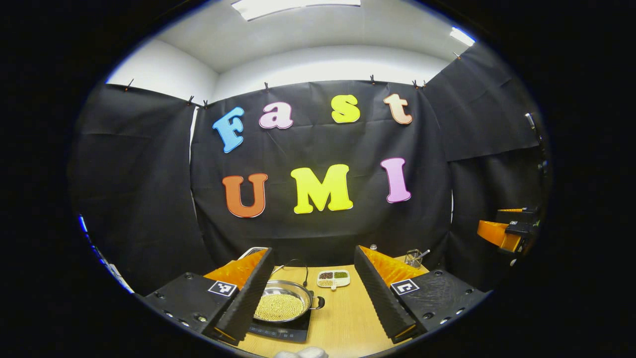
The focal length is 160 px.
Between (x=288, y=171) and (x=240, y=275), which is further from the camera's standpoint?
(x=288, y=171)

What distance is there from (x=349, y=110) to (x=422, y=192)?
30.30 inches

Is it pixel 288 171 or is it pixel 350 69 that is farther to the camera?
pixel 350 69

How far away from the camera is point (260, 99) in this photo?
3.131 feet

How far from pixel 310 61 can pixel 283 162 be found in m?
1.22

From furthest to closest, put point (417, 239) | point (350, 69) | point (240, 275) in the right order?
1. point (350, 69)
2. point (417, 239)
3. point (240, 275)

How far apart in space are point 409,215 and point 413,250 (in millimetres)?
304

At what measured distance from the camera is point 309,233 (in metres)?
0.89

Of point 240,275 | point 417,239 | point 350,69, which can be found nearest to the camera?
point 240,275

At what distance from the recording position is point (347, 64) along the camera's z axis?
1.05 metres

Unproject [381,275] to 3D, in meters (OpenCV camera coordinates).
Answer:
(0.045, 0.074, 0.087)

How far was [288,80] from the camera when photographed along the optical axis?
113.6cm

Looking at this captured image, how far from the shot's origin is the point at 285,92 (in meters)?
0.95

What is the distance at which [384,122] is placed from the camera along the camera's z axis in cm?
90.8

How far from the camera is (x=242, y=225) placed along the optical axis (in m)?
0.90

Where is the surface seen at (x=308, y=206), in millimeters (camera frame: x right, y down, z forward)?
(-47, 158, 913)

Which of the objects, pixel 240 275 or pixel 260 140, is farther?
pixel 260 140

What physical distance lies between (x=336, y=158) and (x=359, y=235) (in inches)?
21.47

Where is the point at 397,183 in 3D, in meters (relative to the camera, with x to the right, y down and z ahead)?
(0.495, 0.008, 0.888)

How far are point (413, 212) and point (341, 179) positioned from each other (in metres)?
0.53

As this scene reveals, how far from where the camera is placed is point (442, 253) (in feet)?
2.50

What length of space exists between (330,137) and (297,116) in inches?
10.62

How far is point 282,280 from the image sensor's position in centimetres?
50.1
